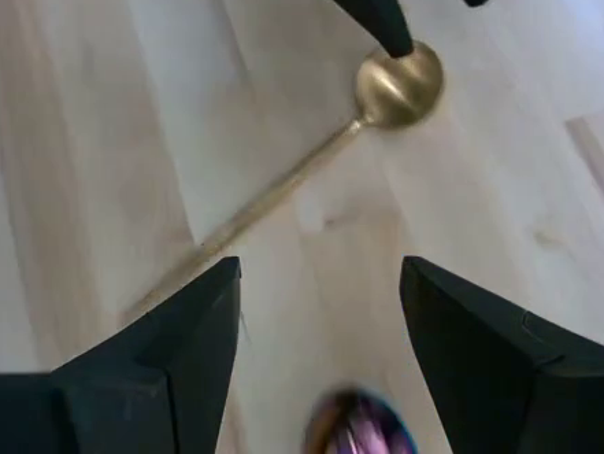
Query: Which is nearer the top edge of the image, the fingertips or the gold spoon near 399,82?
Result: the gold spoon near 399,82
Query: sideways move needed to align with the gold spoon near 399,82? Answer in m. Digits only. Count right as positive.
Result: 0.040
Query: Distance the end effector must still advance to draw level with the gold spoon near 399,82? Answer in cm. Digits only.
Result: 11.4
